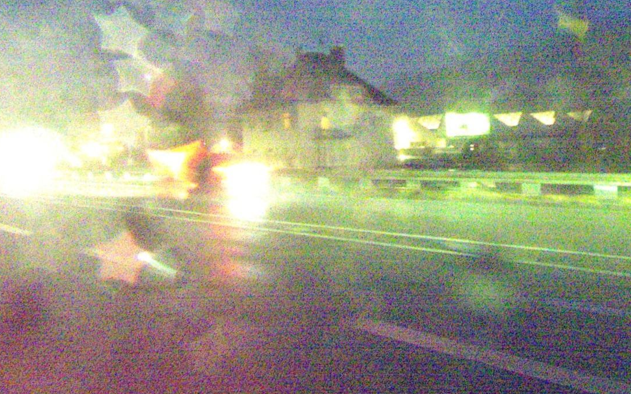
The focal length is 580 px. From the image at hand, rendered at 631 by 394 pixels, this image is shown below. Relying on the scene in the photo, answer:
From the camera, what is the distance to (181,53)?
9.90ft

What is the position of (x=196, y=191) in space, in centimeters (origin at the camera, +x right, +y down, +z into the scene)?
(-358, -20, 1850)

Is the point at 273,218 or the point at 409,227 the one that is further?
the point at 273,218

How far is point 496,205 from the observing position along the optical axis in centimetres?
1440

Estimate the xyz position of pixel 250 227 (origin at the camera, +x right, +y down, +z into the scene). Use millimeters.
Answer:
(-1259, 574, 11979)

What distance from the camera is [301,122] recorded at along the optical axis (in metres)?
59.1

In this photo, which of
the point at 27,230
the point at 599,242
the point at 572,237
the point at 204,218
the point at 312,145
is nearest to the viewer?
the point at 599,242

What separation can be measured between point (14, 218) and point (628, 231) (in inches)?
545

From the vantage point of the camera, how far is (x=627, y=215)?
1145cm

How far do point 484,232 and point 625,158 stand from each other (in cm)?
3729

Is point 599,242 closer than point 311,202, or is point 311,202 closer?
point 599,242

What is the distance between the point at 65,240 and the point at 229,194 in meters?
6.37

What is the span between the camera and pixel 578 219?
36.9 feet

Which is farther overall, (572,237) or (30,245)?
(30,245)

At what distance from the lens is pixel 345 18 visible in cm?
229

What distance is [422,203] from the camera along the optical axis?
1534 centimetres

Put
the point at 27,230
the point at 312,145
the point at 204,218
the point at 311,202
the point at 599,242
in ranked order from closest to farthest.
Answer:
the point at 599,242, the point at 27,230, the point at 204,218, the point at 311,202, the point at 312,145

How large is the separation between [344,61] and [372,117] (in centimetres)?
814

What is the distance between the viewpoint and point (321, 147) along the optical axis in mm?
59088

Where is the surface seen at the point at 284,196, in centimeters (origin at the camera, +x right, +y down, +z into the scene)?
(-79, -2, 1602)

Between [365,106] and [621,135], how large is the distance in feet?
92.4

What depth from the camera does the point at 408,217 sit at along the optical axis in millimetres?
12496

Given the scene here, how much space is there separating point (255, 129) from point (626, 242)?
59.5 m
